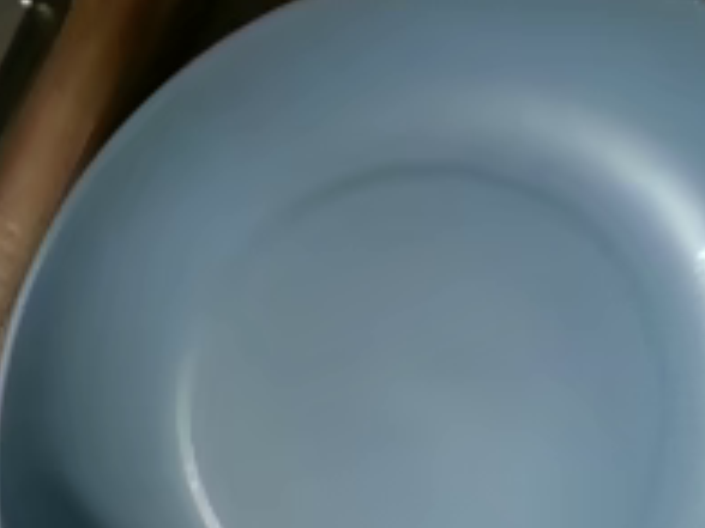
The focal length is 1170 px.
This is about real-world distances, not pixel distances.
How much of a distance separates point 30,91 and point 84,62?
14 millimetres

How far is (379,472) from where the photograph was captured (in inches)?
11.51

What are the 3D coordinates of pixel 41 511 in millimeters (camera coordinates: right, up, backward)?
(-65, -53, -241)

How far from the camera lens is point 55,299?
231 mm

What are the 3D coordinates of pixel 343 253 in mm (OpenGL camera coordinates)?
(-3, 3, -283)

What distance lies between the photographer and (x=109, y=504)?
0.875 ft

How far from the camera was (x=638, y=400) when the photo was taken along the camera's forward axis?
305 millimetres

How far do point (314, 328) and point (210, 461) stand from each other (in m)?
0.040

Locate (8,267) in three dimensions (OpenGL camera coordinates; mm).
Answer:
(-81, -1, -269)

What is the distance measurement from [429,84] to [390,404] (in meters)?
0.077

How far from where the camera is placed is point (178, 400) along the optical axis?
0.276 m

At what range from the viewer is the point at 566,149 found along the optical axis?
28.5 centimetres

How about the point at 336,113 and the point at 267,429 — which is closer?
the point at 336,113

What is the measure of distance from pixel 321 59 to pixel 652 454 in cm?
13.1

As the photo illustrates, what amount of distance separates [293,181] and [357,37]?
0.137 ft

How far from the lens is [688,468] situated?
1.008ft

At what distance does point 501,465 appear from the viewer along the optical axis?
0.983 ft

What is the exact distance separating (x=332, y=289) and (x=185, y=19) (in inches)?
2.85

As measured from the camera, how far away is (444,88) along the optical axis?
26.9cm
